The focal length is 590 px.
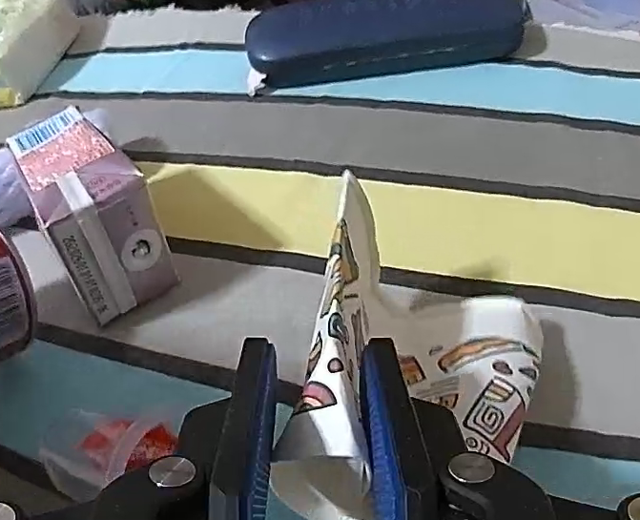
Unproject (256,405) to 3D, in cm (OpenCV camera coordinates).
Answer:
(-1.1, 2.4, 9.6)

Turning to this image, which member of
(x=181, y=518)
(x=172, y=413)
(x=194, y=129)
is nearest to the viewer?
(x=181, y=518)

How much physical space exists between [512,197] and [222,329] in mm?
118

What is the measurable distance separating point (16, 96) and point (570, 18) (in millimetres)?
750

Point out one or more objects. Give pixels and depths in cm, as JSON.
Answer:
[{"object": "flattened patterned paper cup", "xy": [353, 325], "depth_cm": 13.6}]

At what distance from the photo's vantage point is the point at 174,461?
80 millimetres

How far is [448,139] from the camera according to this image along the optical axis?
0.805ft

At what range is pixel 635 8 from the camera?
28.43 inches

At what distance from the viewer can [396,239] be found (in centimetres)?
21.1

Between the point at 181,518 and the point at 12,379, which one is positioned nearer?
the point at 181,518

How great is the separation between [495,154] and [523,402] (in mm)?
124

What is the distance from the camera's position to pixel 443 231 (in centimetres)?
21.0

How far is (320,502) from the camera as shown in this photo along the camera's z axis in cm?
12.8

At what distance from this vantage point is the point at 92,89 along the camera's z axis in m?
0.32

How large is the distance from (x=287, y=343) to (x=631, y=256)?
125 mm

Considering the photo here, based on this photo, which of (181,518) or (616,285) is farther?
(616,285)

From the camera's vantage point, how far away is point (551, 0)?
0.80 m

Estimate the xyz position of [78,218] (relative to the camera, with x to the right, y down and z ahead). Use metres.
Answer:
(-0.073, -0.012, 0.168)
